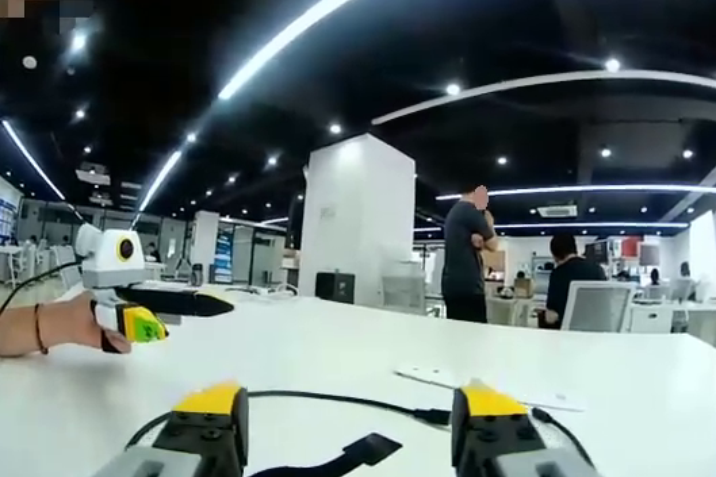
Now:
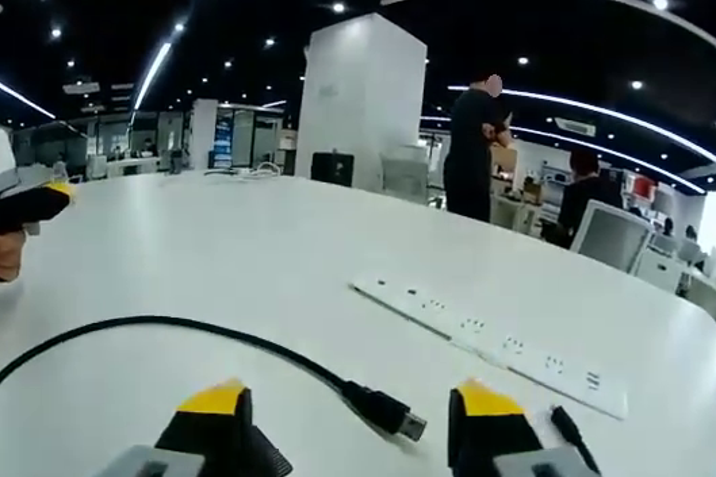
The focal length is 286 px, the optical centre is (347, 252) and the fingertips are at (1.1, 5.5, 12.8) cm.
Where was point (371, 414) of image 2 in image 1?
[433, 419]
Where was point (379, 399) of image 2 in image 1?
[436, 411]
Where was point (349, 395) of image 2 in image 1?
[419, 415]
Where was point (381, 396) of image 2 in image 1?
[437, 410]
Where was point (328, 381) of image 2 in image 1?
[403, 413]
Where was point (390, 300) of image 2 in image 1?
[425, 377]
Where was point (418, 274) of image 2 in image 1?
[439, 360]
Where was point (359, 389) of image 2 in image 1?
[422, 411]
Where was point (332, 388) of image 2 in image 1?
[407, 416]
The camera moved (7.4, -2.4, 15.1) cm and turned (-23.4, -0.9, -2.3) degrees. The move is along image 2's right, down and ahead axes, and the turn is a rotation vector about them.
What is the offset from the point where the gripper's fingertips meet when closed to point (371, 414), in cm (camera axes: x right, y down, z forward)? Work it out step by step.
In image 1: (433, 419)
Lens distortion: too large to triangulate
Estimated depth ≈ 13.3 cm
Right of the camera ≈ 1.3 cm
Down from the camera ≈ 8.5 cm
Offset = (right, down, depth) - fingertips = (1.3, 8.5, 13.3) - (1.1, 5.5, 12.8) = (0.2, 3.0, 0.5) cm
Would the fingertips close on that exact spot? no
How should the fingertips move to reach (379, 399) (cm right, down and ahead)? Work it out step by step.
In image 1: (436, 411)
Lens distortion: too large to triangulate
Estimated depth ≈ 13.6 cm
Right of the camera ≈ 1.7 cm
Down from the camera ≈ 7.8 cm
Offset = (right, down, depth) - fingertips = (1.7, 7.8, 13.6) - (1.1, 5.5, 12.8) = (0.6, 2.3, 0.8) cm
Would the fingertips close on that exact spot? no
